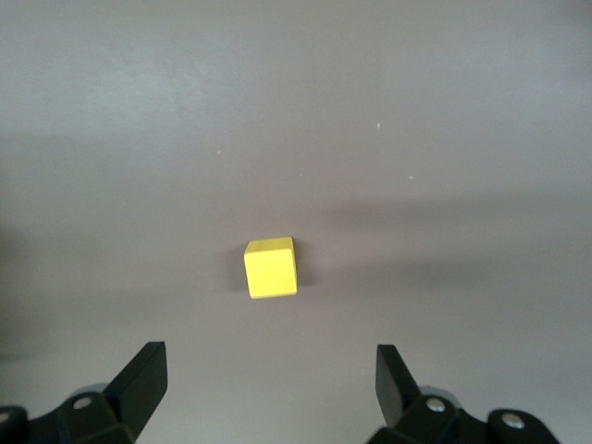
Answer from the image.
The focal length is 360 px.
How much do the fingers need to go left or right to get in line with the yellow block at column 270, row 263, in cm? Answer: 1.5 cm to the left
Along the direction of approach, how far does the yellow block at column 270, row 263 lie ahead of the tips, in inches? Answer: 7.8 in
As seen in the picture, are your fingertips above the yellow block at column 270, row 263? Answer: no
